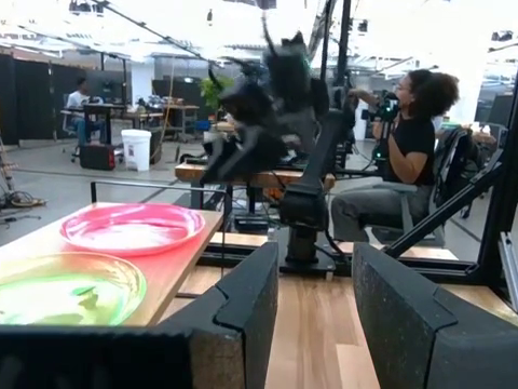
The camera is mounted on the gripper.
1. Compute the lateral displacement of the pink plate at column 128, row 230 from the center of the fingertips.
8.2 inches to the left, approximately.
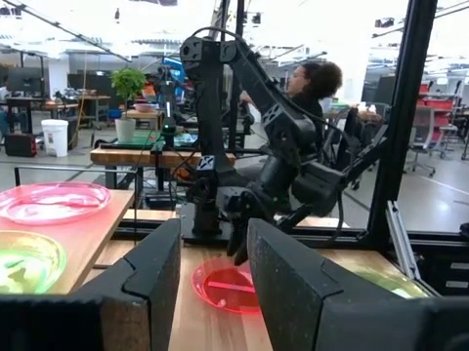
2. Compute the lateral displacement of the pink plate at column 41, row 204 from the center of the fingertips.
8.6 inches to the left, approximately.
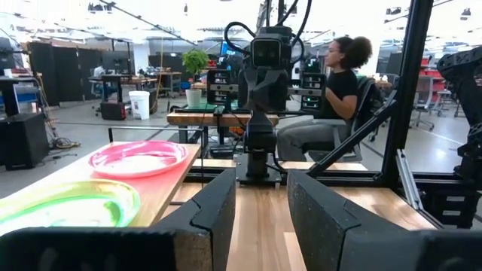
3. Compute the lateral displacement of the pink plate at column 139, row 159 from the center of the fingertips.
7.7 inches to the left, approximately.
